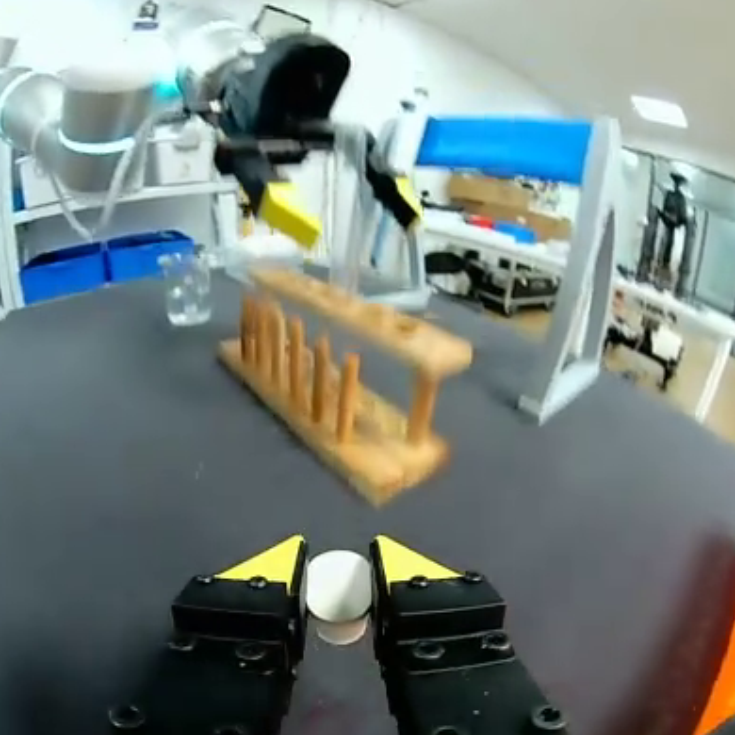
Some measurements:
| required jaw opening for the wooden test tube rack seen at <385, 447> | 11 centimeters |
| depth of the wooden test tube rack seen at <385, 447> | 25 centimeters |
